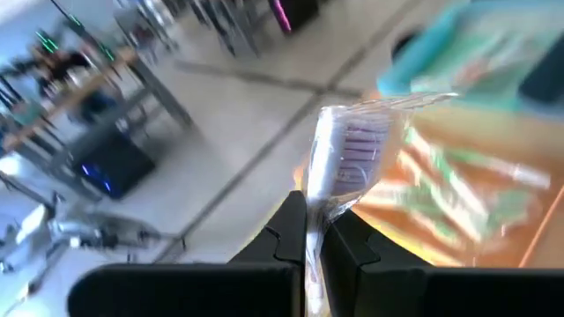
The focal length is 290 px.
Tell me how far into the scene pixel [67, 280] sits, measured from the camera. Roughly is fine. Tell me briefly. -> Estimated at 7 ft.
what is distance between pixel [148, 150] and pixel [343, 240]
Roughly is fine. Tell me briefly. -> Close to 10 ft.
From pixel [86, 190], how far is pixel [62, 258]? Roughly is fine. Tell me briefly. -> About 2 ft.
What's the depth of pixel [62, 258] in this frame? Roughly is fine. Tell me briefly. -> The depth is 7 ft.
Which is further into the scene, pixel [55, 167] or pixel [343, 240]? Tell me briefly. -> Probably pixel [55, 167].
